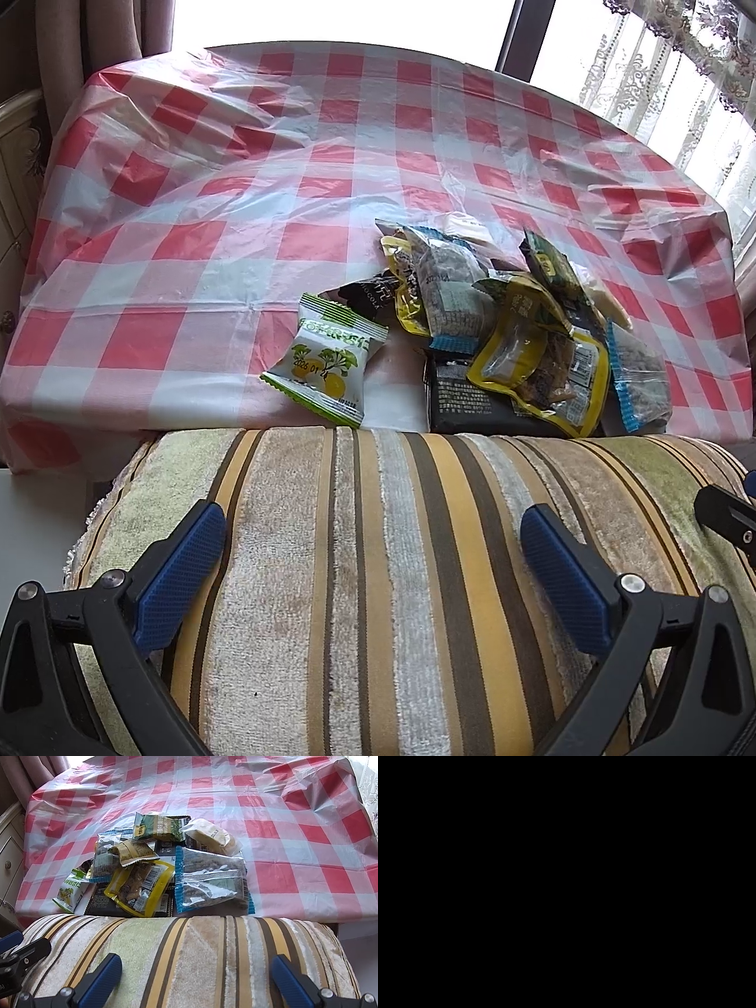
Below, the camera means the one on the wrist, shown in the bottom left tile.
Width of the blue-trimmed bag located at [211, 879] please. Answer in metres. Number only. 0.078
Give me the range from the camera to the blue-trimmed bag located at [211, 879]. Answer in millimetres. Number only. 192
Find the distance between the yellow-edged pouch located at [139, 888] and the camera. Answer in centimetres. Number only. 20.3
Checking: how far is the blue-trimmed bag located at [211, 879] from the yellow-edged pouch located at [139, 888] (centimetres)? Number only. 8.5
